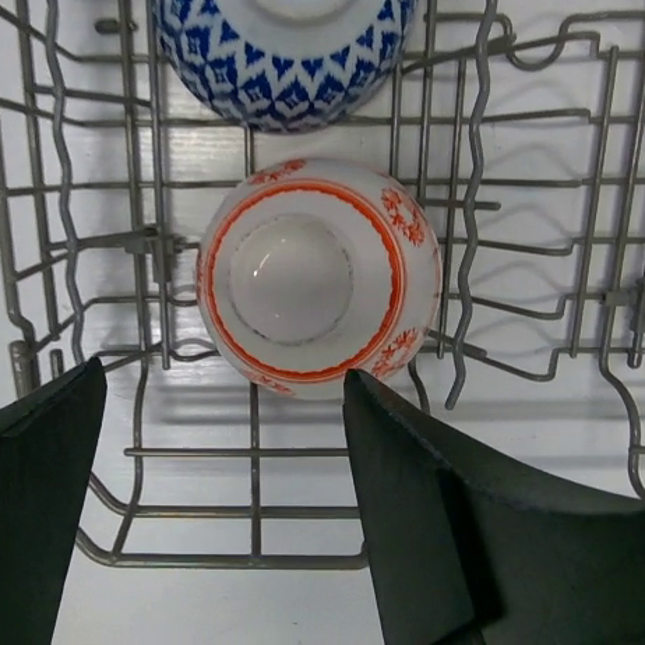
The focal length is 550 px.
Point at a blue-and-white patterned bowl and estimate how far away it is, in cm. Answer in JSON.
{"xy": [282, 52], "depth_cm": 20.4}
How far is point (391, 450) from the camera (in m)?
0.10
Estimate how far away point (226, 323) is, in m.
0.23
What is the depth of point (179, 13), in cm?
20.9
